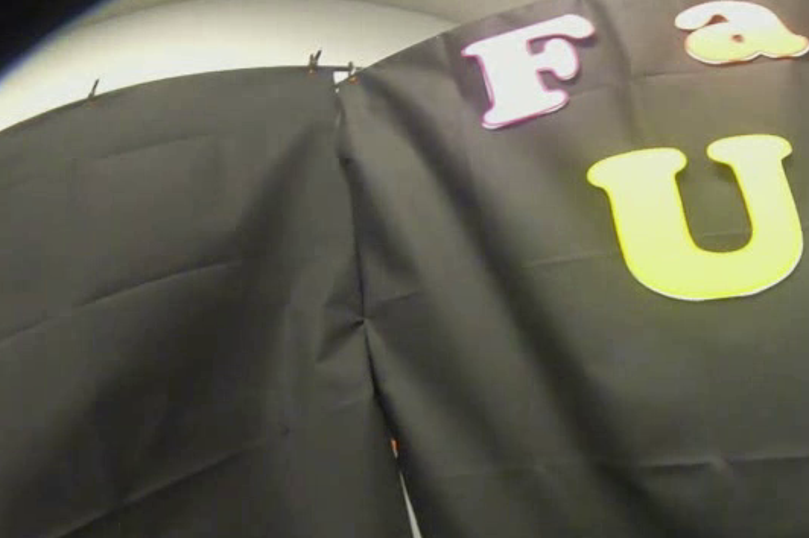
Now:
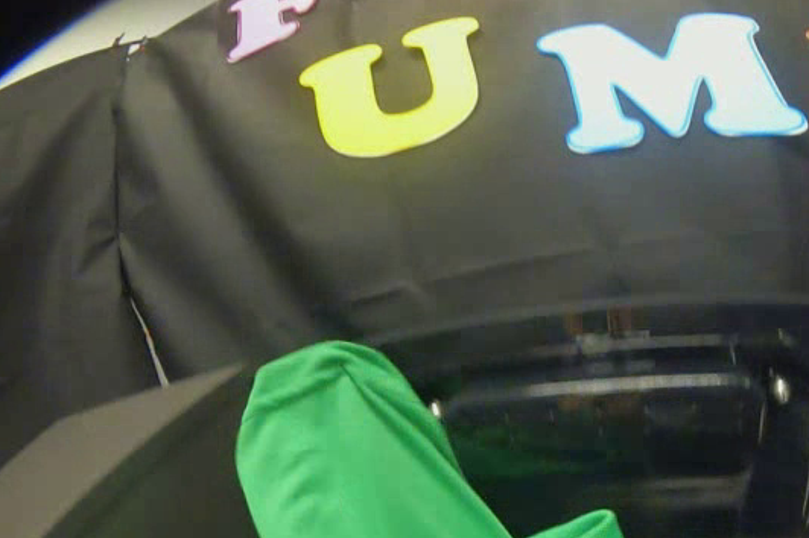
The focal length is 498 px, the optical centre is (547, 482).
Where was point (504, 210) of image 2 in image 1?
out of view
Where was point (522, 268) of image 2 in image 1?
out of view
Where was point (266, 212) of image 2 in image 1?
[557, 341]
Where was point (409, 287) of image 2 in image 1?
[717, 459]
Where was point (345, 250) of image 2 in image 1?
[651, 405]
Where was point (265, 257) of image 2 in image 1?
[552, 393]
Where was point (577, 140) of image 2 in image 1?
out of view
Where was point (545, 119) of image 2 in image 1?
out of view
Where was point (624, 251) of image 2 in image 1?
out of view
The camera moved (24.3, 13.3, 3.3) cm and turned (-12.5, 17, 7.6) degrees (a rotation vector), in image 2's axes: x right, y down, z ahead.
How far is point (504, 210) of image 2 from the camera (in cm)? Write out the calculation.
In image 1: out of view, so can't triangulate
Depth ≈ 64.0 cm
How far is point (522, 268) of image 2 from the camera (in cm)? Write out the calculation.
In image 1: out of view, so can't triangulate
Depth ≈ 68.9 cm
